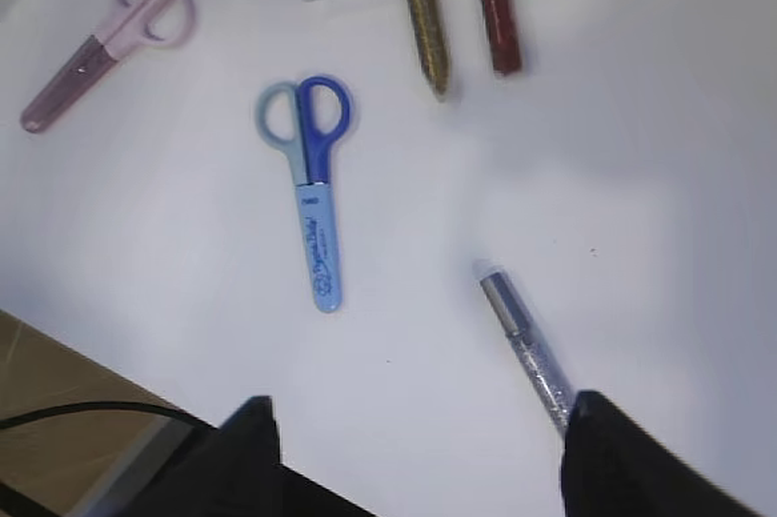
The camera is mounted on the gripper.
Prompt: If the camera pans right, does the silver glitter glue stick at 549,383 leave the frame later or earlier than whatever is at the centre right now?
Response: later

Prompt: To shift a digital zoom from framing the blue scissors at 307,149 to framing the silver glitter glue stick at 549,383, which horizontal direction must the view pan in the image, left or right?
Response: right

